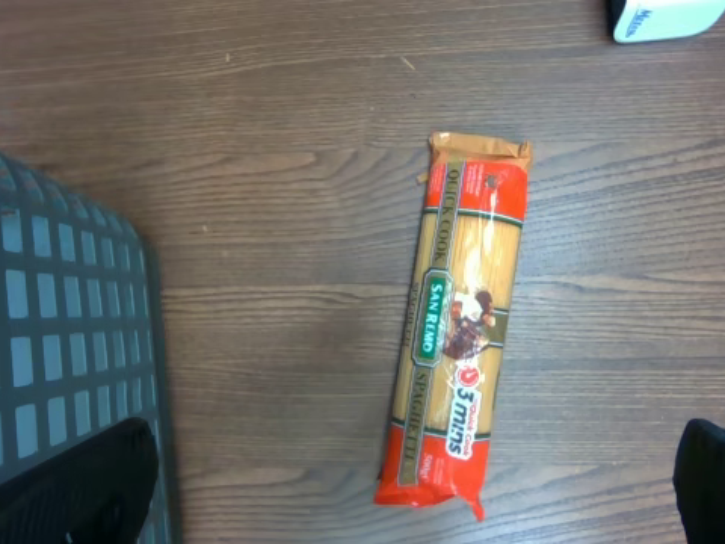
Between the point at (228, 58) and the point at (446, 423), the one that lies farther from the camera is the point at (228, 58).
The point at (269, 310) lies at roughly 45.6 cm from the camera.
The camera is separated from the point at (373, 399) by 43.6 cm.
The direct distance between the point at (556, 118) and the point at (228, 58) works out to 31.5 cm.
The z-distance from the camera to the point at (533, 40) is 44.0 cm.
